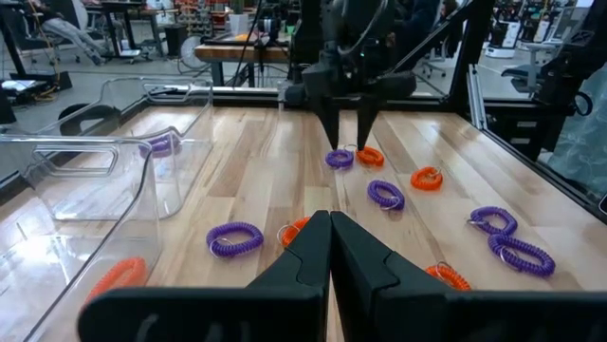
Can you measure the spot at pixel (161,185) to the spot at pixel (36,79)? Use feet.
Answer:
approximately 13 feet
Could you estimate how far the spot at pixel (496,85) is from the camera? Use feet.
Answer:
approximately 10 feet
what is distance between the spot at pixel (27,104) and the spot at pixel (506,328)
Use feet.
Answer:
approximately 13 feet
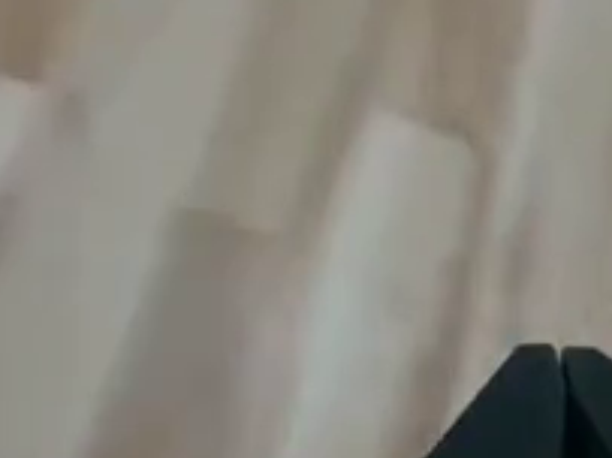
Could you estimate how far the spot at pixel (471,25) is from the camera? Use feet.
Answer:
approximately 1 foot
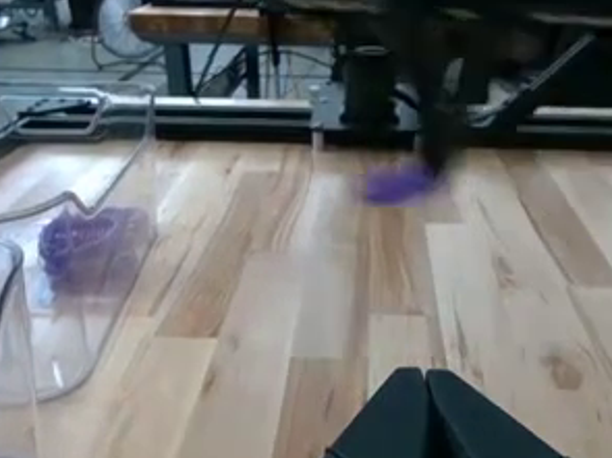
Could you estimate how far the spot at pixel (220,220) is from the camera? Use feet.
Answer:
approximately 2 feet
